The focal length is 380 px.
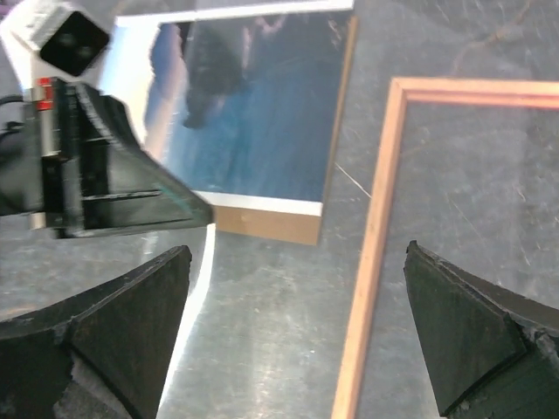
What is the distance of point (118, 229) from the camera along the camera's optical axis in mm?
247

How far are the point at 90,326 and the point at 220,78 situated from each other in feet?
1.658

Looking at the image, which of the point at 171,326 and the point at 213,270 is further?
the point at 213,270

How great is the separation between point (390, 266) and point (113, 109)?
303mm

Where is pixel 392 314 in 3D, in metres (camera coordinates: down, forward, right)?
(0.111, 0.392, 0.120)

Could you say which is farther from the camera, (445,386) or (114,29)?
(114,29)

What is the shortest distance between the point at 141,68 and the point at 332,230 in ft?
1.314

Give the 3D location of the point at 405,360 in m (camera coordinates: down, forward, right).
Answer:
(0.154, 0.377, 0.129)

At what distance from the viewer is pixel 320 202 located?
1.460 feet

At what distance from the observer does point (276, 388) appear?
415mm

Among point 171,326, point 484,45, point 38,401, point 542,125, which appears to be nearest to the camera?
point 38,401

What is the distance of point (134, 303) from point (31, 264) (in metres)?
0.587

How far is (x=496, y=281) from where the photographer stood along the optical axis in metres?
0.365

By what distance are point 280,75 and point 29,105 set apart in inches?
12.94

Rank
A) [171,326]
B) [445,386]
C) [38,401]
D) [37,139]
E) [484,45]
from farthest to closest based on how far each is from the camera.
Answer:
[484,45]
[37,139]
[171,326]
[445,386]
[38,401]

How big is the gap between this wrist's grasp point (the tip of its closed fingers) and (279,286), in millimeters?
301

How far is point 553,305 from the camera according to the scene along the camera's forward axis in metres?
0.344

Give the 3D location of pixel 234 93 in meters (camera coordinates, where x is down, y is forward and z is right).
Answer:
(-0.160, 0.525, -0.061)

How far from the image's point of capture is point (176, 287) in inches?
5.28

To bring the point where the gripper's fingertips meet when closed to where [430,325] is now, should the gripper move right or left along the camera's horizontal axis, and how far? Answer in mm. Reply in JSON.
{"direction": "right", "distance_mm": 41}

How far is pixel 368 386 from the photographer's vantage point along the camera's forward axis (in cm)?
38.3

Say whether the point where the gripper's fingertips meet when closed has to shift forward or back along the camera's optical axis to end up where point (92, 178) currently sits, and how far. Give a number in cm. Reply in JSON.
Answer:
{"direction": "forward", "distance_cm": 10.5}

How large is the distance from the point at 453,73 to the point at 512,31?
0.080 m

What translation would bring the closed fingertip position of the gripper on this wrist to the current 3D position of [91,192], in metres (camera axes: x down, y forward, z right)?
(-0.028, 0.102, -0.129)

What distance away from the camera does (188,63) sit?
56.6cm

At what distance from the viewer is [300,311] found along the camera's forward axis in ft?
1.398

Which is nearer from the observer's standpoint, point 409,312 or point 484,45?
point 409,312
